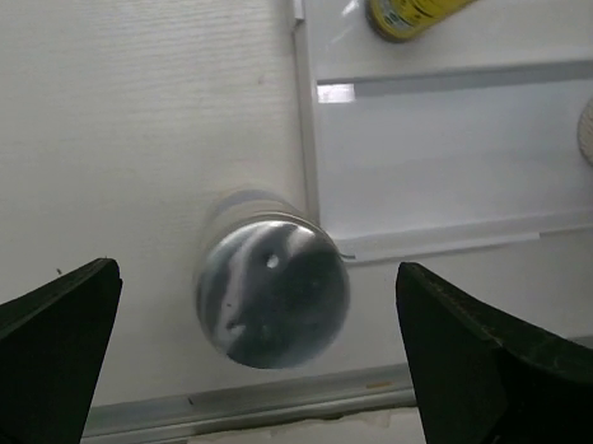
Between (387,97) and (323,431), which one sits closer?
(387,97)

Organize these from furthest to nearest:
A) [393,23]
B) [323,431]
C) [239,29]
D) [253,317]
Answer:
[323,431], [239,29], [393,23], [253,317]

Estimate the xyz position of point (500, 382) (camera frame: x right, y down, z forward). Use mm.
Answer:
(33, 26, 81)

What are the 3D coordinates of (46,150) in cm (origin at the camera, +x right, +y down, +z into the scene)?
(-15.4, -4.4, 29.8)

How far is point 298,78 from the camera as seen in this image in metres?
0.314

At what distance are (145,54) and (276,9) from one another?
0.279 feet

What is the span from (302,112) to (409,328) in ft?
0.673

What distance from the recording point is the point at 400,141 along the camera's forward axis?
0.326m

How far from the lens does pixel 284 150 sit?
32.1 cm

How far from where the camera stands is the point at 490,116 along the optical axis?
333 millimetres

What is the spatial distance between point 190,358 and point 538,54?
0.306m

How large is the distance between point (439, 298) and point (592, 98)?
0.985 feet

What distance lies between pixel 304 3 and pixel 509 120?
159 mm

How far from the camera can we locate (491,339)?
0.087 m

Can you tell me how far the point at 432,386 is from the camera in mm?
117

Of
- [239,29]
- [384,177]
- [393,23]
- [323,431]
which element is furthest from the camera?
[323,431]

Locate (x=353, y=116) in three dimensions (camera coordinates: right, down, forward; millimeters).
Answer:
(36, -67, 318)

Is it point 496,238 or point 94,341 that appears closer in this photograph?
point 94,341

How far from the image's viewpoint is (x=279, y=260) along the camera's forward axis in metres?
0.175

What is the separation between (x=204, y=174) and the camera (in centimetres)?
31.6

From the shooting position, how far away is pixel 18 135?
0.966ft

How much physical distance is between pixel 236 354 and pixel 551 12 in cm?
30.1

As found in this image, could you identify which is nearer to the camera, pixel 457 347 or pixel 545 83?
pixel 457 347
